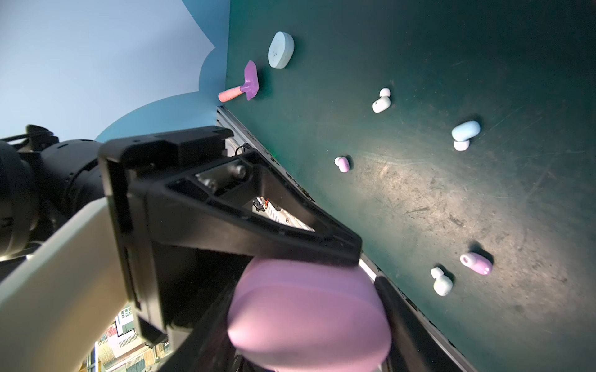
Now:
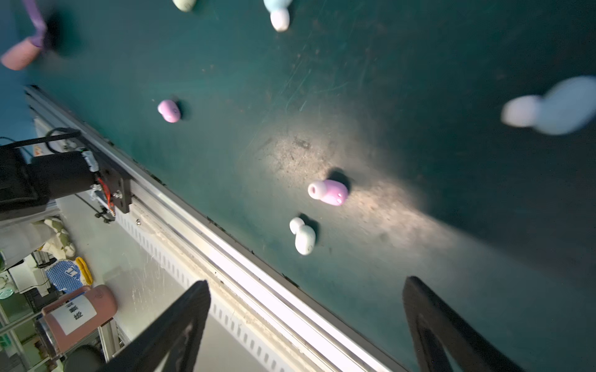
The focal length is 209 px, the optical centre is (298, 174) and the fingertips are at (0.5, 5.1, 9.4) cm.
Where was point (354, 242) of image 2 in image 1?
[487, 302]
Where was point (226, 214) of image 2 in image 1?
[368, 242]
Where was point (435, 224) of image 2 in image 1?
[573, 317]
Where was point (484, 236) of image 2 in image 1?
out of view
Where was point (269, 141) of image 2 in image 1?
[425, 209]
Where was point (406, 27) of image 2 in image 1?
[577, 181]
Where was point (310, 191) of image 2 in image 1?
[462, 259]
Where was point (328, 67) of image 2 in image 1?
[494, 182]
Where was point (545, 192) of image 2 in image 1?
out of view
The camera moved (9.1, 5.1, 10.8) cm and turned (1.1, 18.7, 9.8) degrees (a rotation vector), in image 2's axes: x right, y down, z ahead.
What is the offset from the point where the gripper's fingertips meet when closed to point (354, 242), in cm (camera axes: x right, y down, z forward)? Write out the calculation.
In image 1: (487, 302)
Lens distortion: small
Without the rotation = (487, 302) rotated by (-1.1, -18.7, -9.8) degrees = (404, 258)
Parallax in x = 404 - 354 = 50 px
Pixels from centre = 404 - 298 = 106 px
Depth = (focal length · move right - pixels from centre · move ahead) / parallax = (209 · 9.1 - 106 · 10.8) / 50 = (1901.9 - 1144.8) / 50 = 757.1 / 50 = 15.1 cm
Right of the camera ≈ 4.1 cm
Down from the camera ≈ 4.7 cm
From the fingertips = (right, down, depth) - fingertips = (4.1, 4.7, 15.1) - (0.5, 5.1, 9.4) = (3.6, -0.4, 5.7) cm
Between the fingers? no
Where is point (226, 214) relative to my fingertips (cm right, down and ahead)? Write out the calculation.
In image 1: (368, 242)
Lens distortion: small
Without the rotation = (368, 242) rotated by (-1.1, -18.7, -9.8) degrees = (308, 236)
Parallax in x = 308 - 226 = 82 px
Pixels from centre = 308 - 298 = 10 px
Depth = (focal length · move right - pixels from centre · move ahead) / parallax = (209 · 9.1 - 10 · 10.8) / 82 = (1901.9 - 108) / 82 = 1793.9 / 82 = 21.9 cm
Right of the camera ≈ -7.5 cm
Down from the camera ≈ 4.0 cm
From the fingertips = (right, down, depth) - fingertips = (-7.5, 4.0, 21.9) - (0.5, 5.1, 9.4) = (-8.0, -1.1, 12.5) cm
Between the fingers? no
